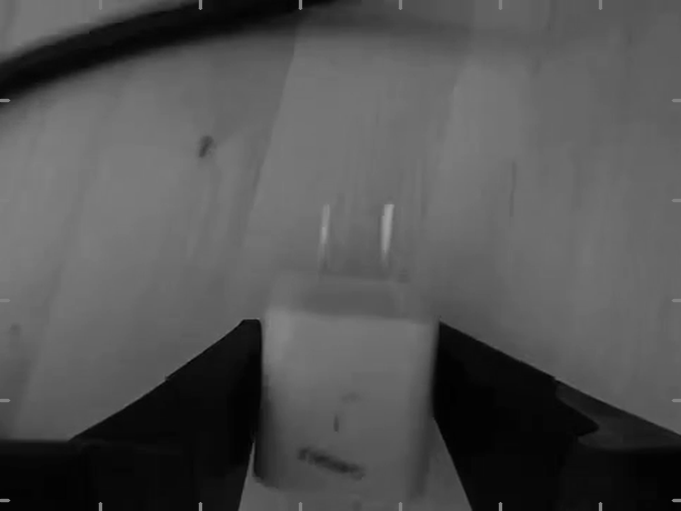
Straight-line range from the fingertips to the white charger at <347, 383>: 2.9 centimeters.
